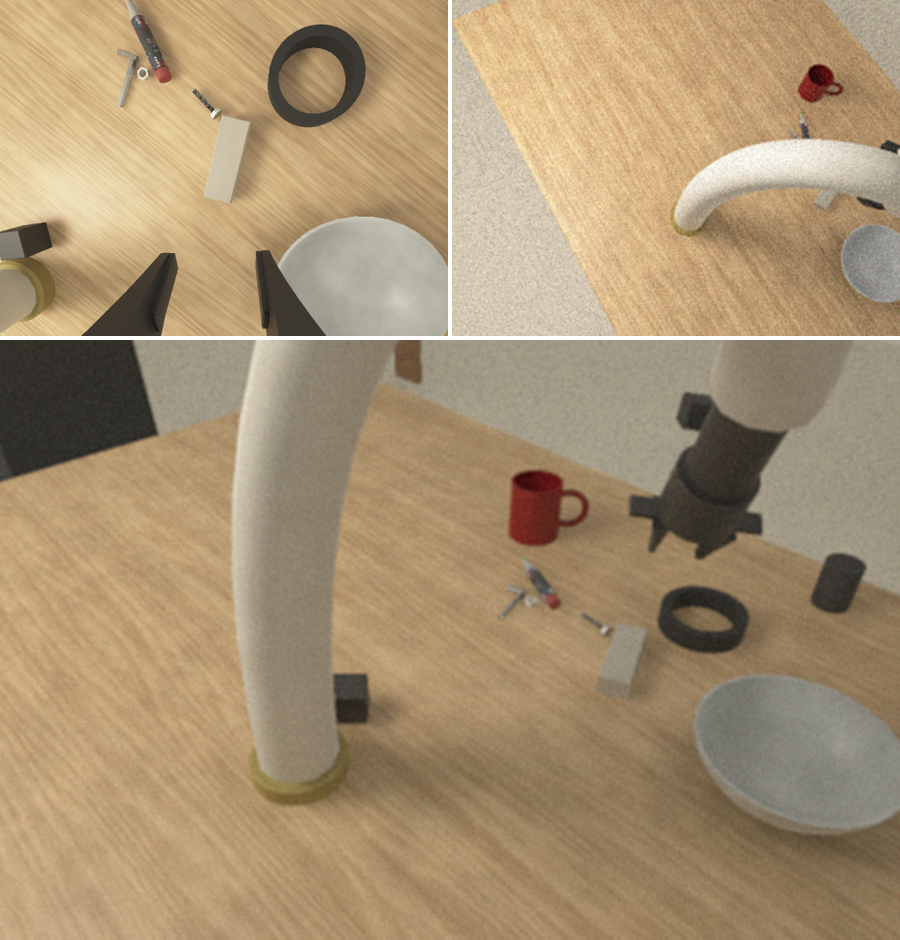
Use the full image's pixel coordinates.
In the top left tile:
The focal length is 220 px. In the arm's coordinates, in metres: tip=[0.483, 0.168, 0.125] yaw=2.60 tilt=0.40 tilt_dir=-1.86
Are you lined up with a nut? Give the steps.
Nut: at (141, 72)
Going straight down, the gripper lands at: (243, 197)
Offset right in the image ≈ -0.120 m
Offset up in the image ≈ 0.153 m
Image right, in the arm's axes = (cos(yaw), sin(yaw)) = (cos(2.60), sin(2.60)) = (-0.857, 0.516)
Image up, in the arm's axes = (-sin(yaw), cos(yaw)) = (-0.516, -0.857)
Move = offset right × image right + offset up × image up = -0.120 × (-0.857, 0.516) + 0.153 × (-0.516, -0.857) = (0.024, -0.193) m
Goal = tip + move = (0.483, 0.168) + (0.024, -0.193) = (0.507, -0.025) m
Distance to move = √(0.024² + (-0.193)²) = 0.194 m
Lined up (within 0.02 m)? 0.194 ≥ 0.02, so no
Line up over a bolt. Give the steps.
Bolt: at (208, 105)
Going straight down, the gripper lands at: (243, 197)
Offset right in the image ≈ -0.039 m
Offset up in the image ≈ 0.110 m
Image right, in the arm's axes = (cos(yaw), sin(yaw)) = (cos(2.60), sin(2.60)) = (-0.857, 0.516)
Image up, in the arm's axes = (-sin(yaw), cos(yaw)) = (-0.516, -0.857)
Move = offset right × image right + offset up × image up = -0.039 × (-0.857, 0.516) + 0.110 × (-0.516, -0.857) = (-0.023, -0.114) m
Goal = tip + move = (0.483, 0.168) + (-0.023, -0.114) = (0.460, 0.054) m
Distance to move = √((-0.023)² + (-0.114)²) = 0.116 m
Lined up before the move (within 0.02 m)? 0.116 ≥ 0.02, so no
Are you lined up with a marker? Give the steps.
Marker: at (147, 42)
Going straight down, the gripper lands at: (243, 197)
Offset right in the image ≈ -0.103 m
Offset up in the image ≈ 0.179 m
Image right, in the arm's axes = (cos(yaw), sin(yaw)) = (cos(2.60), sin(2.60)) = (-0.857, 0.516)
Image up, in the arm's axes = (-sin(yaw), cos(yaw)) = (-0.516, -0.857)
Move = offset right × image right + offset up × image up = -0.103 × (-0.857, 0.516) + 0.179 × (-0.516, -0.857) = (-0.004, -0.207) m
Goal = tip + move = (0.483, 0.168) + (-0.004, -0.207) = (0.479, -0.039) m
Distance to move = √((-0.004)² + (-0.207)²) = 0.207 m
Lined up (within 0.02 m)? 0.207 ≥ 0.02, so no
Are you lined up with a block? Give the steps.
Block: at (227, 158)
Going straight down, the gripper lands at: (243, 197)
Offset right in the image ≈ -0.016 m
Offset up in the image ≈ 0.048 m
Image right, in the arm's axes = (cos(yaw), sin(yaw)) = (cos(2.60), sin(2.60)) = (-0.857, 0.516)
Image up, in the arm's axes = (-sin(yaw), cos(yaw)) = (-0.516, -0.857)
Move = offset right × image right + offset up × image up = -0.016 × (-0.857, 0.516) + 0.048 × (-0.516, -0.857) = (-0.011, -0.049) m
Goal = tip + move = (0.483, 0.168) + (-0.011, -0.049) = (0.472, 0.119) m
Distance to move = √((-0.011)² + (-0.049)²) = 0.050 m
Lined up (within 0.02 m)? 0.050 ≥ 0.02, so no
